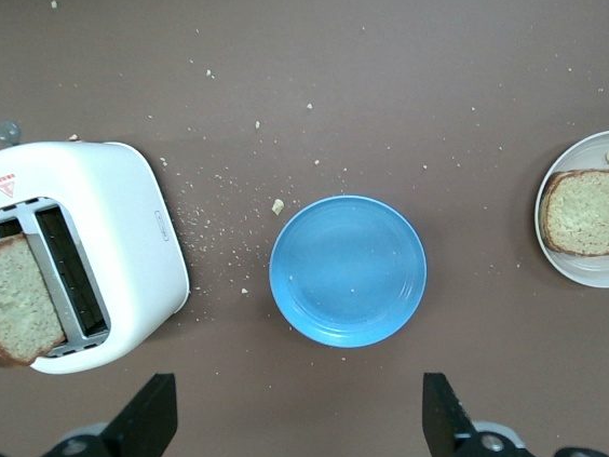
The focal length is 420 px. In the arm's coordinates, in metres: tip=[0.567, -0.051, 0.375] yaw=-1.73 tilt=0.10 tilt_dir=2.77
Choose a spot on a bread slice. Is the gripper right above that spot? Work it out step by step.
Bread slice: pixel (19, 327)
Going straight down, the gripper lands at: (325, 220)
Offset right in the image ≈ -0.259 m
Offset up in the image ≈ -0.055 m
Image right, in the arm's axes = (cos(yaw), sin(yaw)) = (cos(-1.73), sin(-1.73)) = (-0.159, -0.987)
Image up, in the arm's axes = (-sin(yaw), cos(yaw)) = (0.987, -0.159)
Move = offset right * image right + offset up * image up = -0.259 * (-0.159, -0.987) + (-0.055) * (0.987, -0.159) = (-0.013, 0.264) m
Target = tip + move = (0.567, -0.051) + (-0.013, 0.264) = (0.554, 0.213) m
Distance to move = sqrt((-0.013)^2 + 0.264^2) = 0.264 m
Lined up (within 0.02 m)? 0.264 >= 0.02, so no
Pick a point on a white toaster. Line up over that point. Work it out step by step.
White toaster: pixel (84, 200)
Going straight down, the gripper lands at: (325, 220)
Offset right in the image ≈ -0.215 m
Offset up in the image ≈ 0.048 m
Image right, in the arm's axes = (cos(yaw), sin(yaw)) = (cos(-1.73), sin(-1.73)) = (-0.159, -0.987)
Image up, in the arm's axes = (-sin(yaw), cos(yaw)) = (0.987, -0.159)
Move = offset right * image right + offset up * image up = -0.215 * (-0.159, -0.987) + 0.048 * (0.987, -0.159) = (0.082, 0.205) m
Target = tip + move = (0.567, -0.051) + (0.082, 0.205) = (0.649, 0.154) m
Distance to move = sqrt(0.082^2 + 0.205^2) = 0.221 m
Lined up already (within 0.02 m)? 0.221 >= 0.02, so no
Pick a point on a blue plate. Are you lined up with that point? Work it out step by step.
Blue plate: pixel (349, 265)
Going straight down, the gripper lands at: (325, 220)
Offset right in the image ≈ 0.030 m
Offset up in the image ≈ -0.060 m
Image right, in the arm's axes = (cos(yaw), sin(yaw)) = (cos(-1.73), sin(-1.73)) = (-0.159, -0.987)
Image up, in the arm's axes = (-sin(yaw), cos(yaw)) = (0.987, -0.159)
Move = offset right * image right + offset up * image up = 0.030 * (-0.159, -0.987) + (-0.060) * (0.987, -0.159) = (-0.064, -0.020) m
Target = tip + move = (0.567, -0.051) + (-0.064, -0.020) = (0.503, -0.071) m
Distance to move = sqrt((-0.064)^2 + (-0.020)^2) = 0.067 m
Lined up (within 0.02 m)? 0.067 >= 0.02, so no
